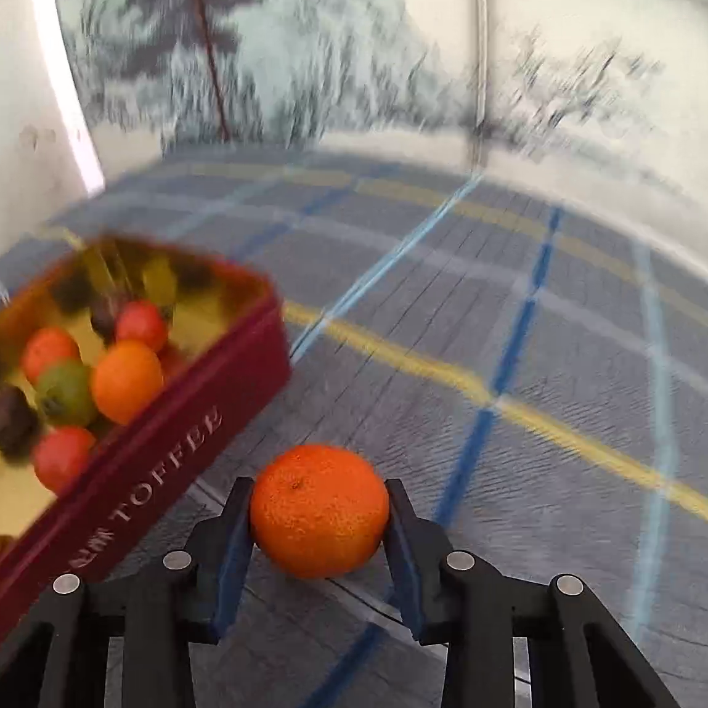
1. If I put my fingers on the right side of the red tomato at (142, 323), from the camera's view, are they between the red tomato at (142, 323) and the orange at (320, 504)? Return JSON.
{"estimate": "yes"}
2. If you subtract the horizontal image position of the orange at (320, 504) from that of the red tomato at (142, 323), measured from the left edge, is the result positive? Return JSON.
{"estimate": "no"}
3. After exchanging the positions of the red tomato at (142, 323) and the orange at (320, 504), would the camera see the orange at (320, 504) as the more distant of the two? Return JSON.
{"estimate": "yes"}
